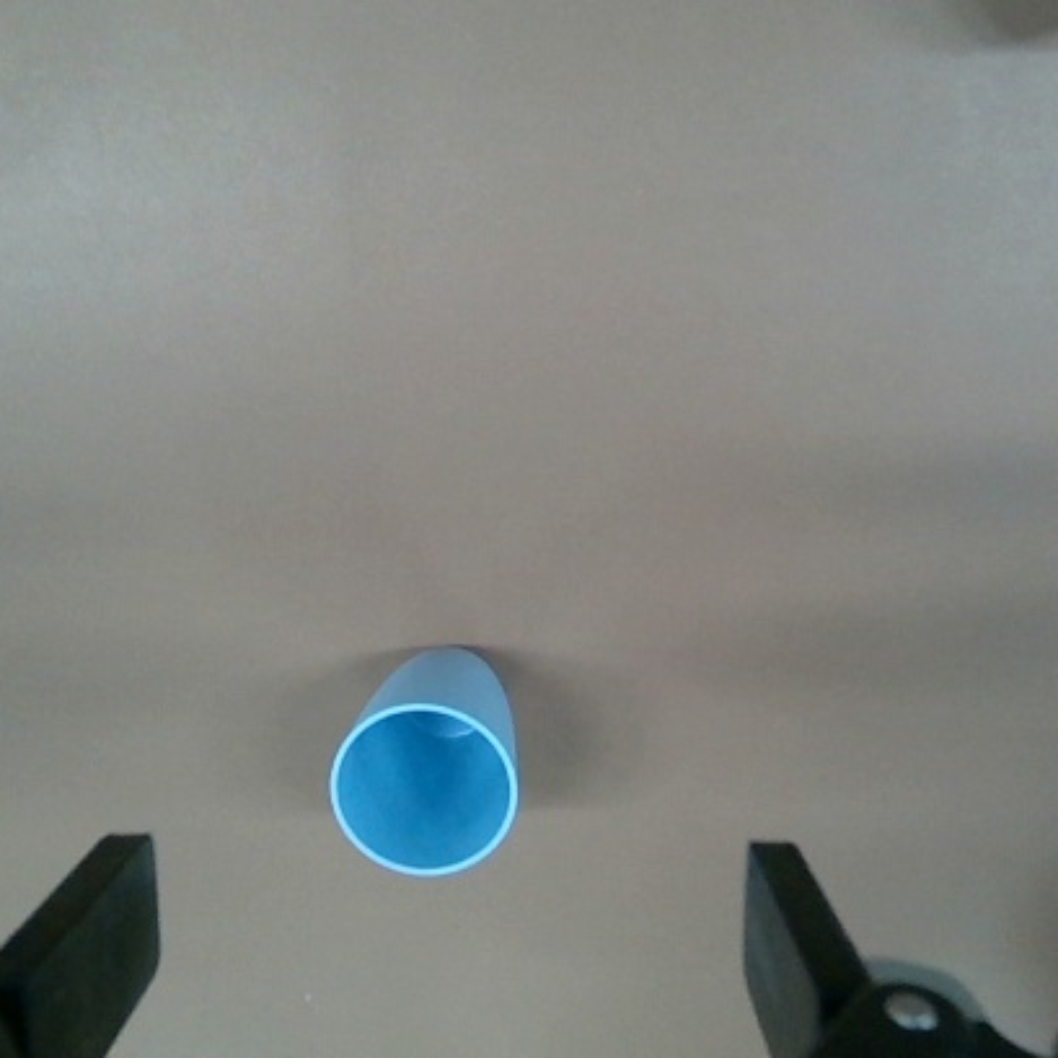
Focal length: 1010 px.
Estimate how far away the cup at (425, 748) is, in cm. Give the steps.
True span ≈ 10.4 cm
Endpoints: (425, 653), (425, 875)
Span in the image = 875 - 653 = 222 px
Depth = focal length * true span / span in the image = 1010 * 10.4 / 222 = 47.3 cm
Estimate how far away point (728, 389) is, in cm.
48.4
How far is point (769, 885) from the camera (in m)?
0.132
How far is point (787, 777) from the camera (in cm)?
52.7
